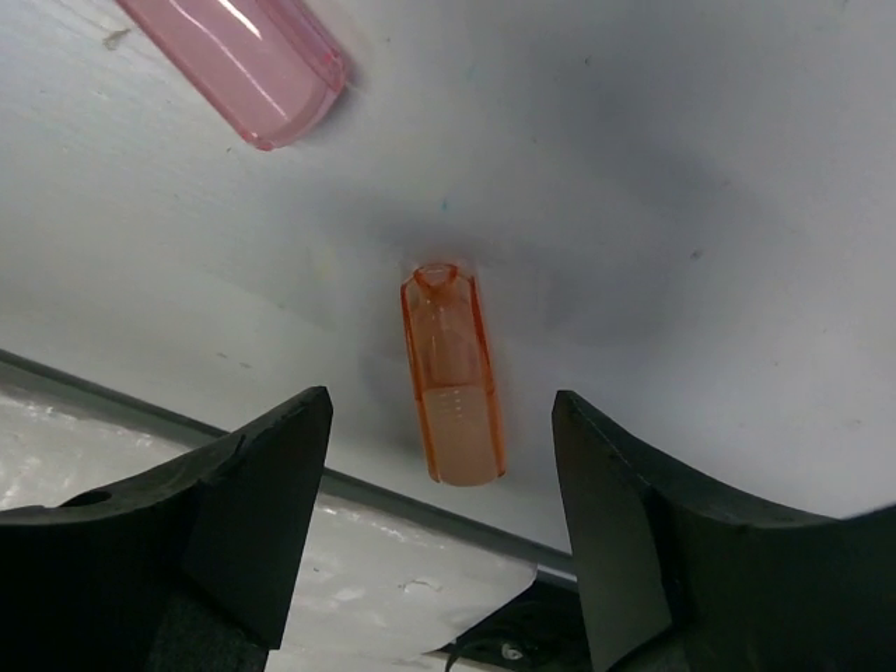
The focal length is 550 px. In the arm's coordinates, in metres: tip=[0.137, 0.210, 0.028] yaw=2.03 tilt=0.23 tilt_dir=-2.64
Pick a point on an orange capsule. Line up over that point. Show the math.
Orange capsule: pixel (452, 399)
Where the gripper would land: (440, 371)
Error right in the image ≈ 0.003 m
Error up in the image ≈ -0.012 m
Image right, in the arm's axes = (cos(yaw), sin(yaw)) = (cos(2.03), sin(2.03)) = (-0.443, 0.896)
Image up, in the arm's axes = (-sin(yaw), cos(yaw)) = (-0.896, -0.443)
Move = error right × image right + error up × image up = 0.003 × (-0.443, 0.896) + (-0.012) × (-0.896, -0.443) = (0.009, 0.008) m
Target = tip + move = (0.137, 0.210) + (0.009, 0.008) = (0.146, 0.218) m
Length of the move = √(0.009² + 0.008²) = 0.012 m
Lined up before moving (within 0.02 m)? 0.012 < 0.02, so yes
